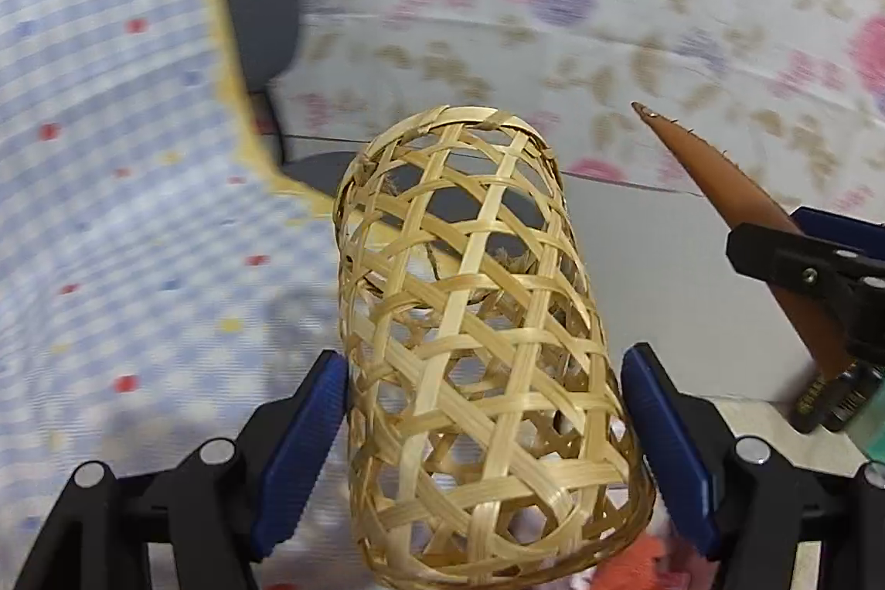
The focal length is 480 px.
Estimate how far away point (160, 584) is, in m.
0.13
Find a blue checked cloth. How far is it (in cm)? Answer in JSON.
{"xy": [88, 277], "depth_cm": 29.7}
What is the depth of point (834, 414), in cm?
72.3
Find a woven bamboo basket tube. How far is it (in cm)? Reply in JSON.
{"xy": [495, 455], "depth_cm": 7.9}
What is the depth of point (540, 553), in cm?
7.3
